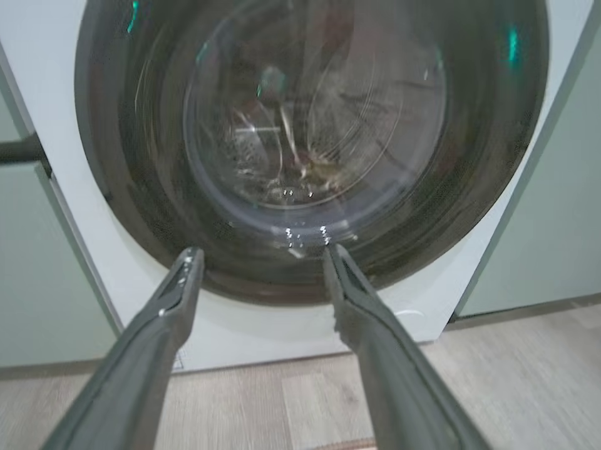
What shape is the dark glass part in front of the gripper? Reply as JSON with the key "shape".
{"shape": "round"}
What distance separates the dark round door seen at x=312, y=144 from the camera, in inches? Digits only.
15.0
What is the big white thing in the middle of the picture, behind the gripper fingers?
A front-loading washing machine
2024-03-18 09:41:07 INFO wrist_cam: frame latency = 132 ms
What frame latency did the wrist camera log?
The logged frame latency was 132 ms.
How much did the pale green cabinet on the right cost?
Can't tell from the photo
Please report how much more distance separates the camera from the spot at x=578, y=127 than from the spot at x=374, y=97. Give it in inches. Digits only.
3.3
